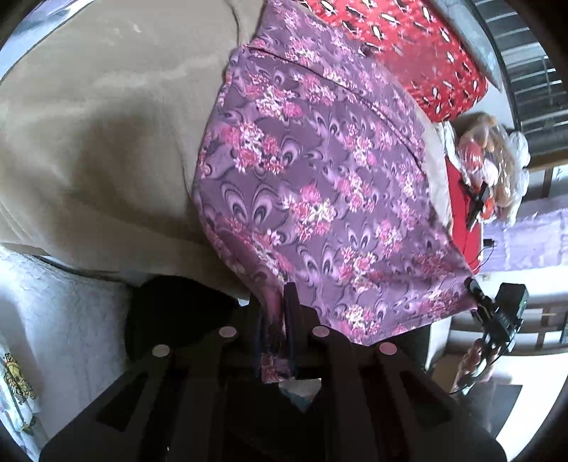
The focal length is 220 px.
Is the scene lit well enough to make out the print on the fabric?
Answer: Yes, the light is good enough to see the print clearly.
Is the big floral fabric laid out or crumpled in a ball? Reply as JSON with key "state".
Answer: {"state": "laid out"}
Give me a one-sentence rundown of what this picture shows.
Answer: A wrist or hand-held gripper camera looks down at a purple floral cloth spread over a beige surface, with a red patterned cloth at the top and another gripper at the right edge.
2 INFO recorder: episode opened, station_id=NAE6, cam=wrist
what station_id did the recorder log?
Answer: It logged NAE6.
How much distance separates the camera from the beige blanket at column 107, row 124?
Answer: 15.1 cm
